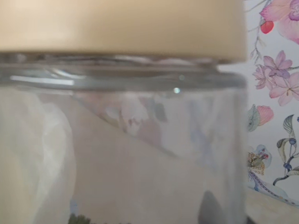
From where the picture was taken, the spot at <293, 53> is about 0.513 metres away.
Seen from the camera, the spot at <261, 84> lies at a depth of 0.556 metres.
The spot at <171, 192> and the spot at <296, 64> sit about 0.525 metres from each other.
